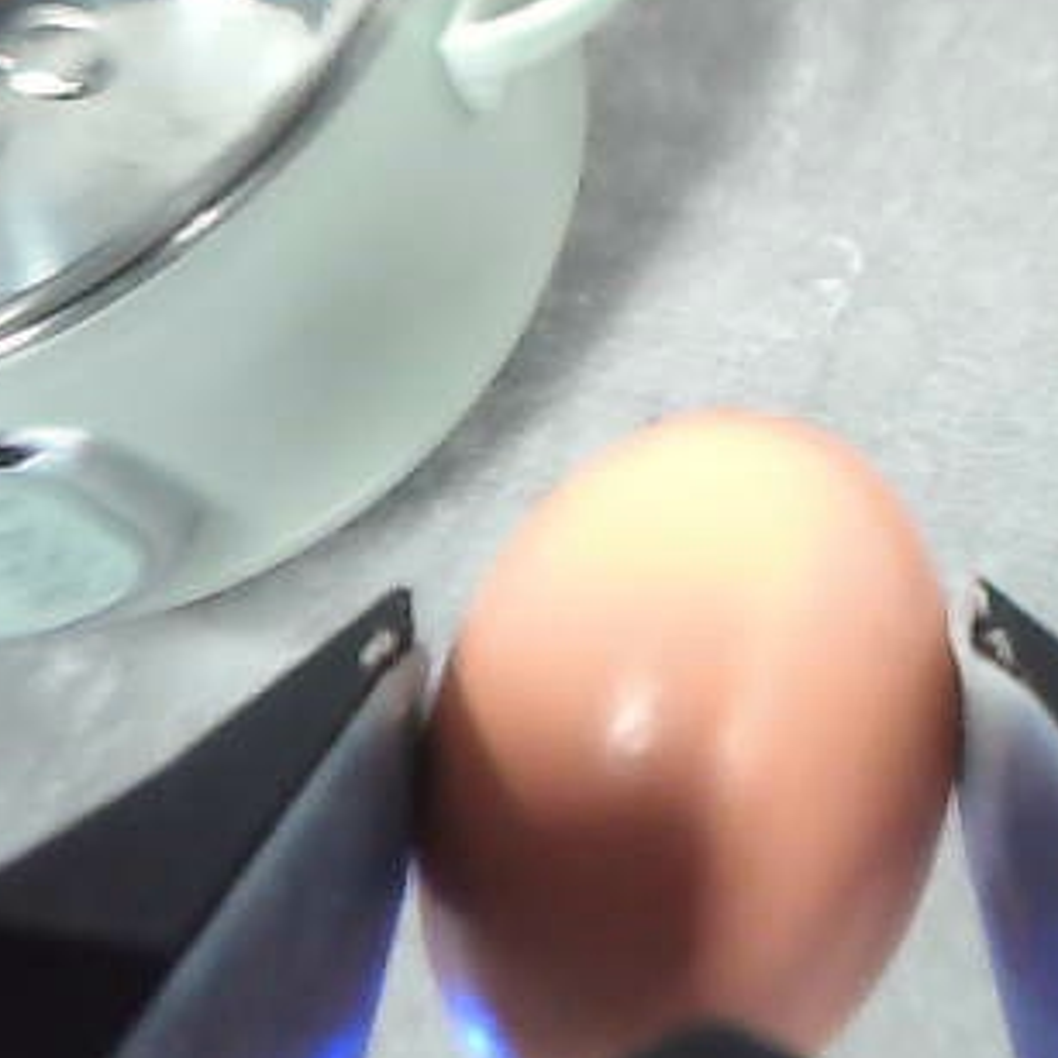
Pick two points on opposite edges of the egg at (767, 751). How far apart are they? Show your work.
Physical size ≈ 4.0 cm
Edges: (425, 751), (956, 751)
Apparent size = 956 - 425 = 531 px
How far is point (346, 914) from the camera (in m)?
0.10
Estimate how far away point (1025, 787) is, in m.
0.11
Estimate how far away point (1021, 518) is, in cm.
36.2
